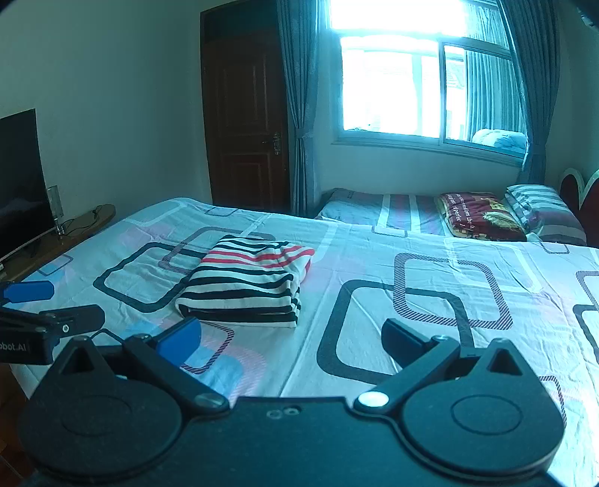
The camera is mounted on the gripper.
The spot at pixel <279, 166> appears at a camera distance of 2.29 metres.
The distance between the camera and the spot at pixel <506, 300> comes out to 0.47 metres.
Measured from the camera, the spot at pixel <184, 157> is 2.27 metres away.
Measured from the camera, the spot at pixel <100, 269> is 0.60 metres away.
